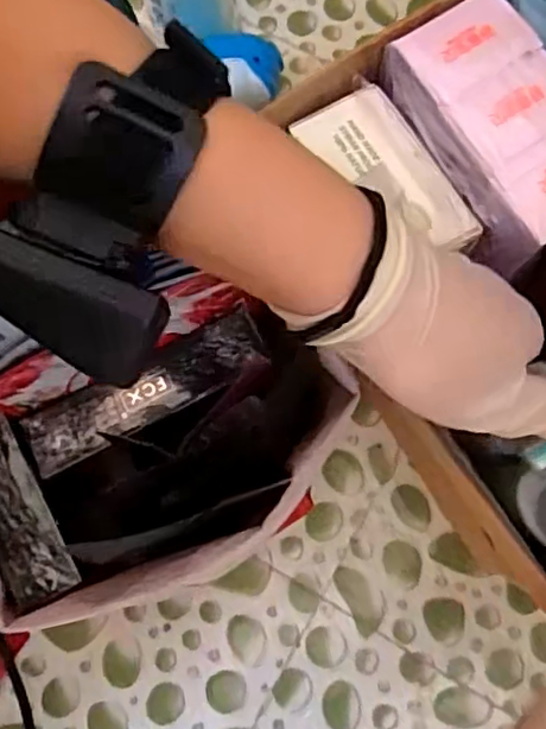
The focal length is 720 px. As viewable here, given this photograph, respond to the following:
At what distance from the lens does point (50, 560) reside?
0.315 meters

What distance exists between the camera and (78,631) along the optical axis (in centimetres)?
42.5

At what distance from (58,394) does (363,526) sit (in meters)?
0.196

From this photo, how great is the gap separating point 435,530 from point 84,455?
0.208m

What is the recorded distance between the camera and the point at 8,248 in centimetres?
20.6

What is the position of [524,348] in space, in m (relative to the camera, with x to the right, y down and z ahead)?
(0.086, -0.006, 0.245)

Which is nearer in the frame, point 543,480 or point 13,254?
point 13,254

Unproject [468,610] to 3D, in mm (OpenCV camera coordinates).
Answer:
(109, 135, 416)

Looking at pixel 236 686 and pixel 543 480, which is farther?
pixel 236 686

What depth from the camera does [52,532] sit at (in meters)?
0.317

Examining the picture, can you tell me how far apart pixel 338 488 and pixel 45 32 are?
0.308 m

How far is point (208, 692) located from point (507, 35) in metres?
0.369

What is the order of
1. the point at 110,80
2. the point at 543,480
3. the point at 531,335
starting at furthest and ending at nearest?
1. the point at 543,480
2. the point at 531,335
3. the point at 110,80

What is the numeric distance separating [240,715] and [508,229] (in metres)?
0.292

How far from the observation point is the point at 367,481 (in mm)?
430

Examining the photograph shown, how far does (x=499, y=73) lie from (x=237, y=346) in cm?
16.9

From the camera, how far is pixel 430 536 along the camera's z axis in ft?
1.389

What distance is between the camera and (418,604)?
1.377 ft

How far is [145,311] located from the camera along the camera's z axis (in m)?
0.207

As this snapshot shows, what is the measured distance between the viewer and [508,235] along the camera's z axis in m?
0.308

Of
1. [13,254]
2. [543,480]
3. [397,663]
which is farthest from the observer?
[397,663]

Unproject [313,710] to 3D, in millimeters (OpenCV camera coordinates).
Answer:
(23, 183, 411)

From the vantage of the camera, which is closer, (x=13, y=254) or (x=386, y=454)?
(x=13, y=254)
